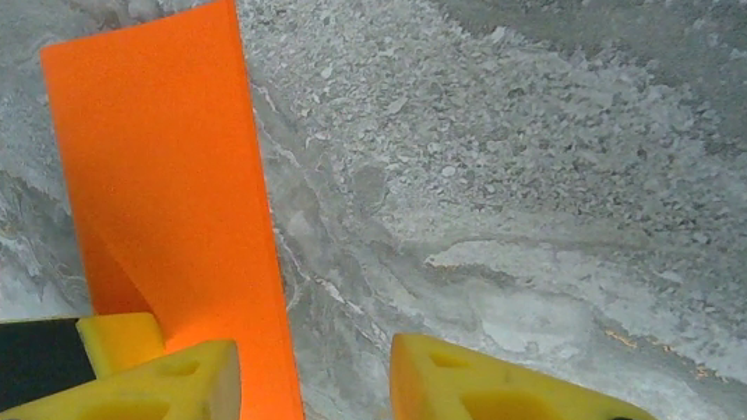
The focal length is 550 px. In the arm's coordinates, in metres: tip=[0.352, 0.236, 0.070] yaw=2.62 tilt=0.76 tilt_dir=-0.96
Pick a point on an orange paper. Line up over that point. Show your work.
Orange paper: at (151, 110)
Going straight down, the gripper lands at: (455, 276)
Offset right in the picture ≈ -0.114 m
Offset up in the picture ≈ 0.037 m
Picture right, in the arm's axes = (cos(yaw), sin(yaw)) = (cos(2.62), sin(2.62)) = (-0.867, 0.498)
Picture up, in the arm's axes = (-sin(yaw), cos(yaw)) = (-0.498, -0.867)
Move = offset right × picture right + offset up × picture up = -0.114 × (-0.867, 0.498) + 0.037 × (-0.498, -0.867) = (0.080, -0.089) m
Goal = tip + move = (0.352, 0.236) + (0.080, -0.089) = (0.432, 0.147) m
Distance to move = √(0.080² + (-0.089)²) = 0.120 m
Lined up before moving (within 0.02 m)? 0.120 ≥ 0.02, so no
